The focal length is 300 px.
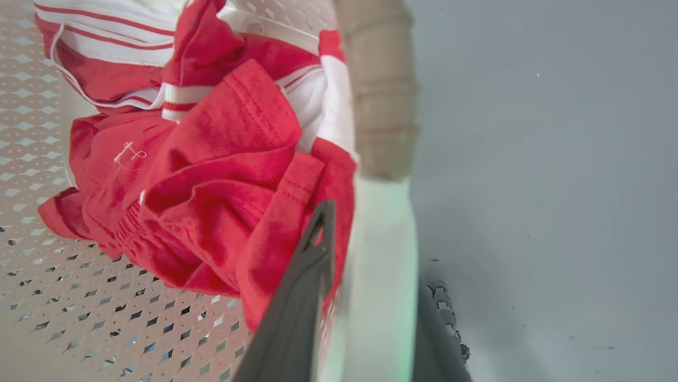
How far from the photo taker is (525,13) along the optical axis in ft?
1.11

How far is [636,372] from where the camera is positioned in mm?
431

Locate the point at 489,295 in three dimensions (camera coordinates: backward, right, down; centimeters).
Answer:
(-43.2, 21.9, 15.3)

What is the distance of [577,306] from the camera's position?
419 mm

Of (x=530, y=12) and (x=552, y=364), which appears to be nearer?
(x=530, y=12)

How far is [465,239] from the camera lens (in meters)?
0.42

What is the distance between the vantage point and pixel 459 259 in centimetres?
42.2

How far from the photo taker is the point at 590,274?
0.41 metres

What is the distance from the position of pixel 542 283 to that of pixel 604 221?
116 millimetres

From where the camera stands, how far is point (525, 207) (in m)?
0.40

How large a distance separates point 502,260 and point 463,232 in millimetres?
72

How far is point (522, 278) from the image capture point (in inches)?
16.52

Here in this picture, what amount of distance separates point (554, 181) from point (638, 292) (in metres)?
0.21

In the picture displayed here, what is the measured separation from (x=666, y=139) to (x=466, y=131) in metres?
0.25

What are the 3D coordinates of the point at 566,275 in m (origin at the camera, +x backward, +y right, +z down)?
(-0.410, 0.321, 0.119)

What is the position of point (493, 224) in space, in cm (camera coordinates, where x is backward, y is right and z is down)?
(-40.7, 21.2, 4.6)

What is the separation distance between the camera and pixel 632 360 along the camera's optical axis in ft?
1.40

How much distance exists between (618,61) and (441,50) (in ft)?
0.69

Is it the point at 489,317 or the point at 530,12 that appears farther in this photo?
the point at 489,317

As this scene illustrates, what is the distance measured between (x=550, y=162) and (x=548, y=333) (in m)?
0.26
